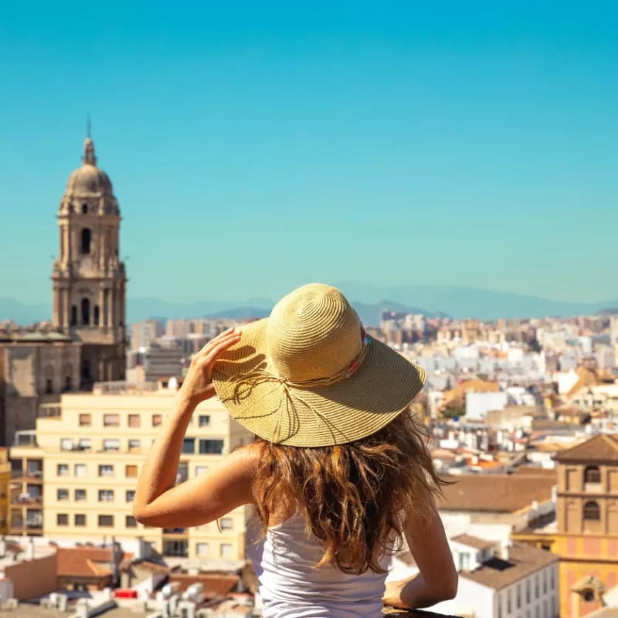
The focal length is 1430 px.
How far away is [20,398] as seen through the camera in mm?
51906

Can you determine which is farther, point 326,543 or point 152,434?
point 152,434

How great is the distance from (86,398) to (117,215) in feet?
102

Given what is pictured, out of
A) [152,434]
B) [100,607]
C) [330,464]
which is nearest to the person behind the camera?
[330,464]

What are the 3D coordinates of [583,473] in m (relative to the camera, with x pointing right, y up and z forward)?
(5.26, -3.14, 27.34)

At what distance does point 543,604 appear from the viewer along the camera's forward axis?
24766mm

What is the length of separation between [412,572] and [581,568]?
7.66 metres

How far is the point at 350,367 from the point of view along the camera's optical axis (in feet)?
10.4

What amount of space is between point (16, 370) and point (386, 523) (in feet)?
166

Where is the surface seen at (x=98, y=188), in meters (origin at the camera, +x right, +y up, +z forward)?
(-9.05, 5.20, 61.41)

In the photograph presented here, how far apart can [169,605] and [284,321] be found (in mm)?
15545

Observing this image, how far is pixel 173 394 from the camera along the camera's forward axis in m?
29.2

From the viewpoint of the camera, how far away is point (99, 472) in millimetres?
30766

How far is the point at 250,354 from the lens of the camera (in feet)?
10.8

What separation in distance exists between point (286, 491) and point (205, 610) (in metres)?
16.0

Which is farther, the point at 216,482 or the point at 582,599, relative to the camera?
the point at 582,599

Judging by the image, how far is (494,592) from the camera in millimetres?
22266

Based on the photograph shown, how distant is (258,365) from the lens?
3279 millimetres

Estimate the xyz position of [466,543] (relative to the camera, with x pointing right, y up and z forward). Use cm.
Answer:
(264, -393, 2394)

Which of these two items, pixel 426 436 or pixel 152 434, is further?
pixel 152 434

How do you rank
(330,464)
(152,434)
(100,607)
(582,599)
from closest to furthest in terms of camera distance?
(330,464)
(100,607)
(582,599)
(152,434)

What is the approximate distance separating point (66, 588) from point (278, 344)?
21461 millimetres

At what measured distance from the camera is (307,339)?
311 centimetres
